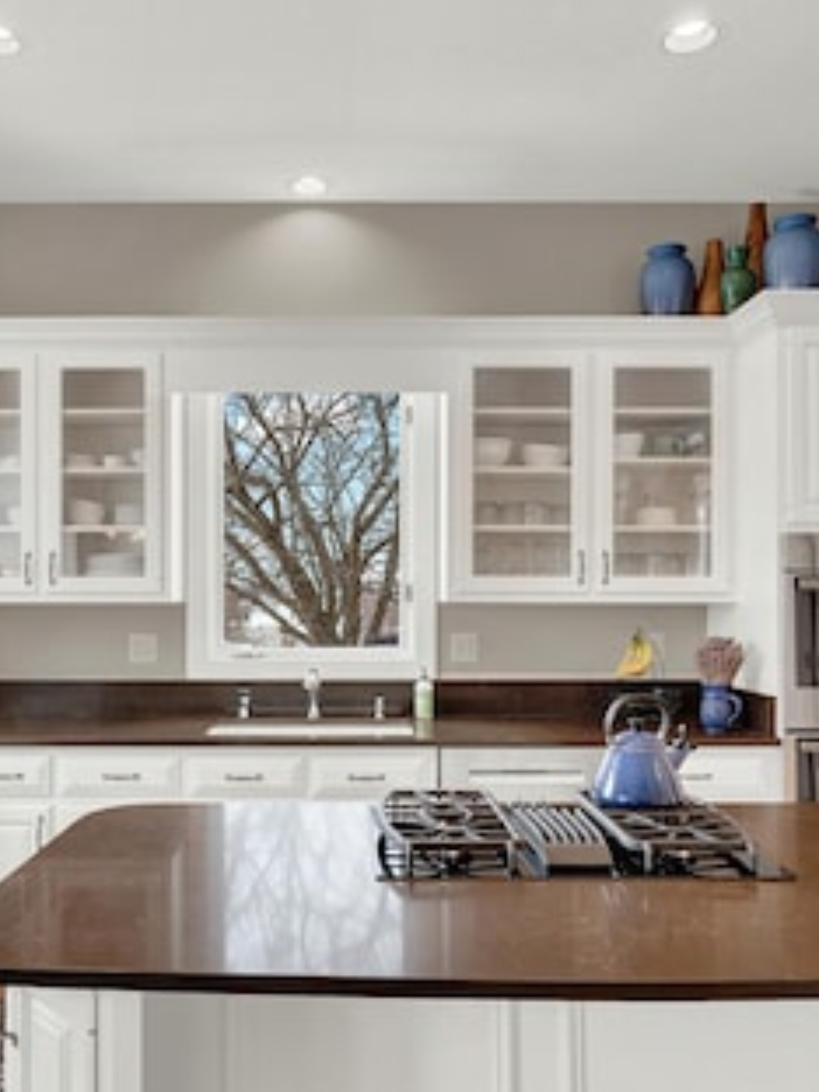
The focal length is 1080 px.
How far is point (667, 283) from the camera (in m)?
3.992
